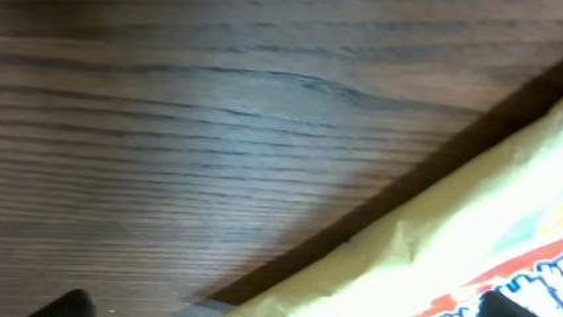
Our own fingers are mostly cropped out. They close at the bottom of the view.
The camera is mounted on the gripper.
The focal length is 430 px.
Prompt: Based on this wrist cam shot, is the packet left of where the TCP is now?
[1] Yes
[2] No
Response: [2] No

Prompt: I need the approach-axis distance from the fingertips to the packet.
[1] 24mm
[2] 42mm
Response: [2] 42mm

